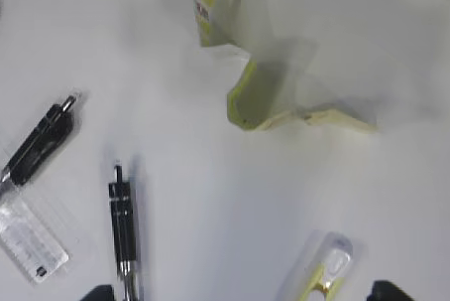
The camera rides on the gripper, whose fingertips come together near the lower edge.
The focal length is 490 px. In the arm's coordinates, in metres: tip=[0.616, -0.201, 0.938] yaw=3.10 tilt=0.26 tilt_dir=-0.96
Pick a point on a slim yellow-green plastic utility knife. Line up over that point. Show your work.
Slim yellow-green plastic utility knife: pixel (332, 263)
Spot straight below the gripper: (275, 185)
Gap right in the picture ≈ 0.031 m
Gap up in the picture ≈ -0.037 m
Picture right, in the arm's axes = (cos(yaw), sin(yaw)) = (cos(3.10), sin(3.10)) = (-0.999, 0.042)
Picture up, in the arm's axes = (-sin(yaw), cos(yaw)) = (-0.042, -0.999)
Move = gap right · picture right + gap up · picture up = 0.031 · (-0.999, 0.042) + (-0.037) · (-0.042, -0.999) = (-0.029, 0.038) m
New position = tip + move = (0.616, -0.201) + (-0.029, 0.038) = (0.587, -0.163) m
Distance to move = √((-0.029)² + 0.038²) = 0.048 m
Lined up already (within 0.02 m)? 0.048 ≥ 0.02, so no
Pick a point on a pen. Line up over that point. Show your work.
Pen: pixel (123, 216)
Spot straight below the gripper: (275, 185)
Gap right in the picture ≈ -0.079 m
Gap up in the picture ≈ -0.015 m
Picture right, in the arm's axes = (cos(yaw), sin(yaw)) = (cos(3.10), sin(3.10)) = (-0.999, 0.042)
Picture up, in the arm's axes = (-sin(yaw), cos(yaw)) = (-0.042, -0.999)
Move = gap right · picture right + gap up · picture up = -0.079 · (-0.999, 0.042) + (-0.015) · (-0.042, -0.999) = (0.080, 0.012) m
New position = tip + move = (0.616, -0.201) + (0.080, 0.012) = (0.696, -0.189) m
Distance to move = √(0.080² + 0.012²) = 0.081 m
Lined up already (within 0.02 m)? 0.081 ≥ 0.02, so no
